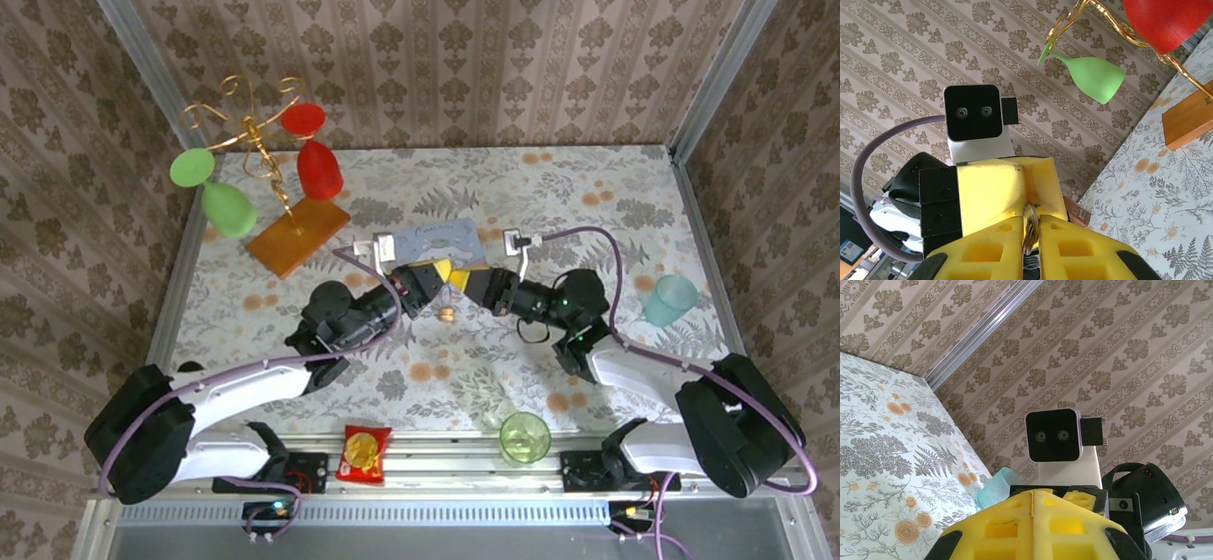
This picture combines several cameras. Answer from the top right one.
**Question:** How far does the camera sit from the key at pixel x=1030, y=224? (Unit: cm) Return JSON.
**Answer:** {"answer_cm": 8.7}

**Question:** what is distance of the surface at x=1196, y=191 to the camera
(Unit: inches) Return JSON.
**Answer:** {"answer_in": 14.0}

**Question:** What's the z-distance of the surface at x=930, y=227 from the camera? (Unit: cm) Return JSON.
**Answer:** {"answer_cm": 14.3}

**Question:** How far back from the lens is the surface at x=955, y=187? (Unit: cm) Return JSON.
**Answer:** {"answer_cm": 15.4}

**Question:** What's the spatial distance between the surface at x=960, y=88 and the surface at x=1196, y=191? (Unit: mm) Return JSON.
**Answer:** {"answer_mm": 386}

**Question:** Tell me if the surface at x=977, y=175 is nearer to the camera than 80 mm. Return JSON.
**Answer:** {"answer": false}

